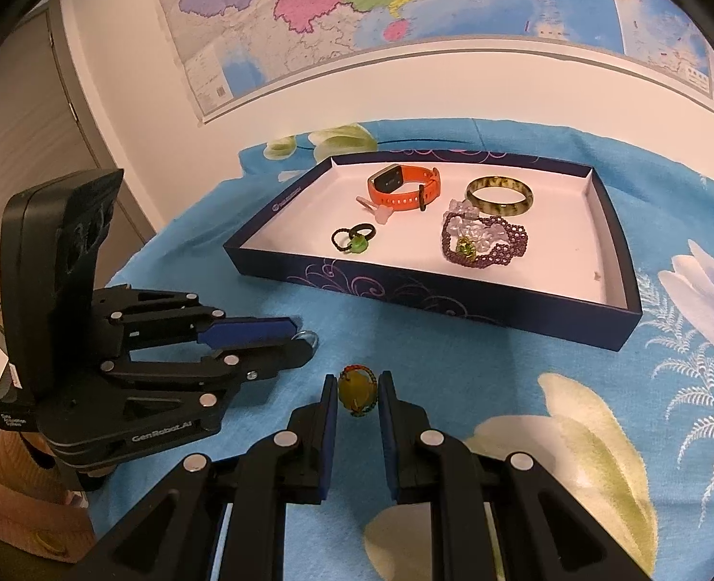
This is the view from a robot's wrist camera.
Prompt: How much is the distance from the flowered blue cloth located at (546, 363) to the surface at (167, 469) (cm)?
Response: 22.7

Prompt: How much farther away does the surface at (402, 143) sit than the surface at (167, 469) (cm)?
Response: 23.1

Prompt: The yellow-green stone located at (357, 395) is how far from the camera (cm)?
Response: 11.9

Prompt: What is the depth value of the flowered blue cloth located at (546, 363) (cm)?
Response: 12.4

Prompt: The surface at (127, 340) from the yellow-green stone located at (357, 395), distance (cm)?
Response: 12.2

